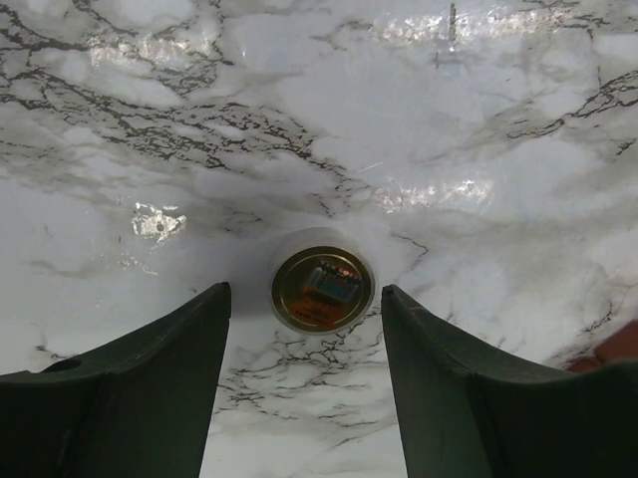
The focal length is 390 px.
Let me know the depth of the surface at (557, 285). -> Approx. 170 millimeters
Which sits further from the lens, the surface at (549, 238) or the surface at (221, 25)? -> The surface at (549, 238)
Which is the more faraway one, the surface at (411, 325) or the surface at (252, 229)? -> The surface at (252, 229)
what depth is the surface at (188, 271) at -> Approx. 148 millimeters
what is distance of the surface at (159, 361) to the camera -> Approx. 84 millimeters
